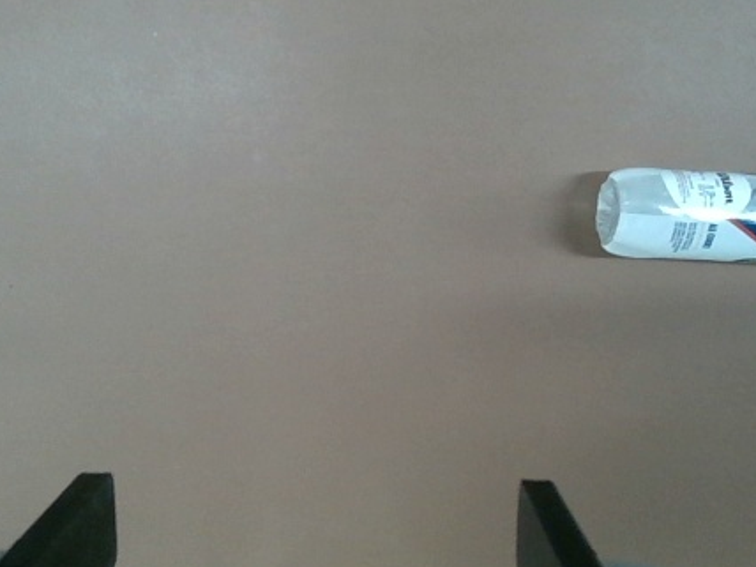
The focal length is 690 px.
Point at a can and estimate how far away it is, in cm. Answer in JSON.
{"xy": [702, 216], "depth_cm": 53.9}
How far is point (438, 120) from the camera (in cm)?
60.3
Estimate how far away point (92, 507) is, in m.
0.14
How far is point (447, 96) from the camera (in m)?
0.60
